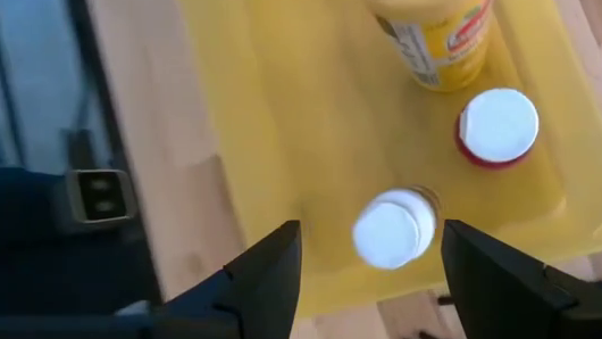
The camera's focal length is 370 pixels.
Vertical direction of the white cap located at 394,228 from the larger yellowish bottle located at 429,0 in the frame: down
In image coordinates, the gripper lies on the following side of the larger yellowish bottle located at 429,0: left.
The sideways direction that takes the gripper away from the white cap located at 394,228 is left.
